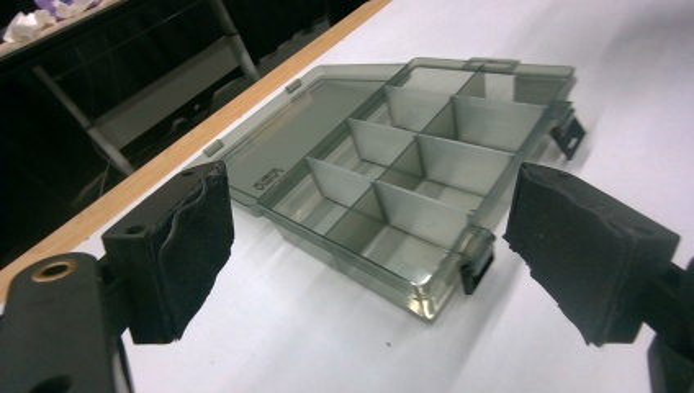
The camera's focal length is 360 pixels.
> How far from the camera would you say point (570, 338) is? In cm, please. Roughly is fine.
16 cm.
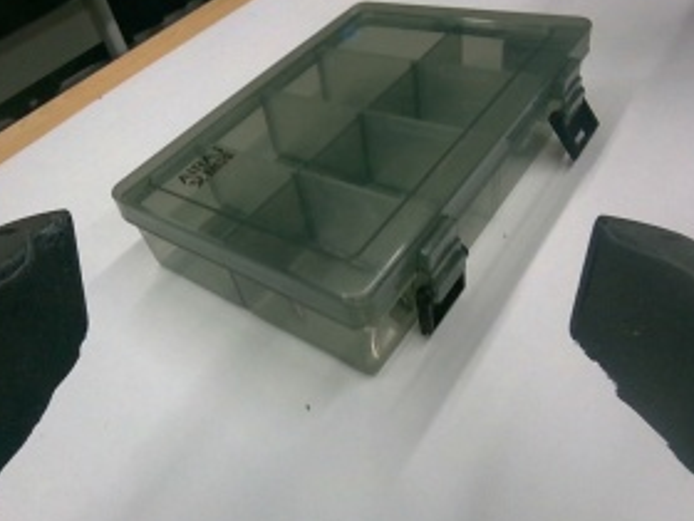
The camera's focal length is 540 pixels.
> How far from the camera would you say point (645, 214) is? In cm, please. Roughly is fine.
24 cm.
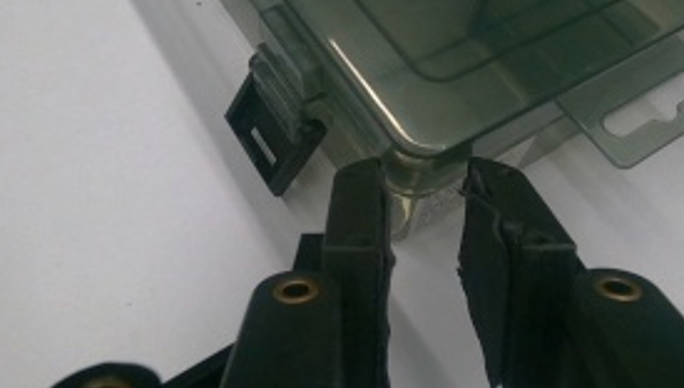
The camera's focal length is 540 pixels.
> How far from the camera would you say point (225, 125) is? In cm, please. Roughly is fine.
15 cm.
